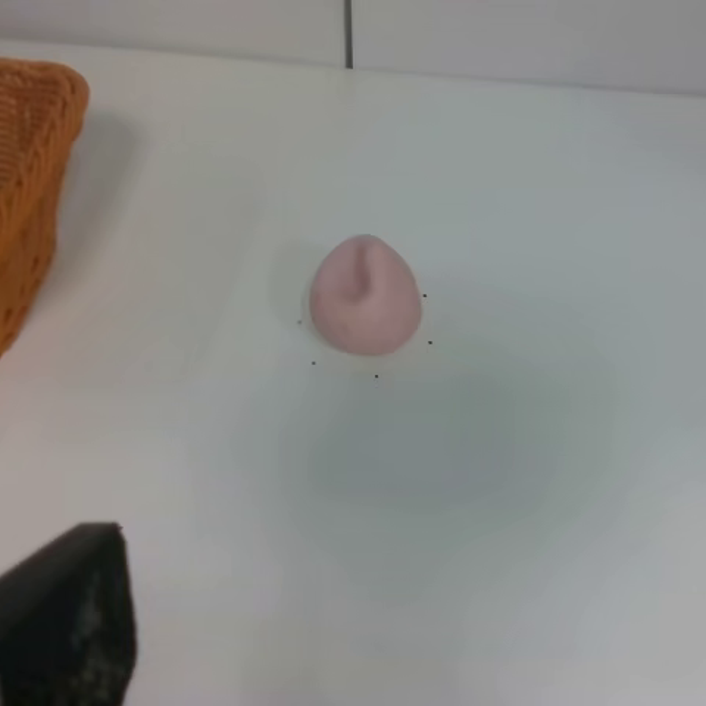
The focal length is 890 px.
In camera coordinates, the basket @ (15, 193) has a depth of 45 cm.
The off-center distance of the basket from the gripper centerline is 20 cm left.
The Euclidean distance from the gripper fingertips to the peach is 38 cm.
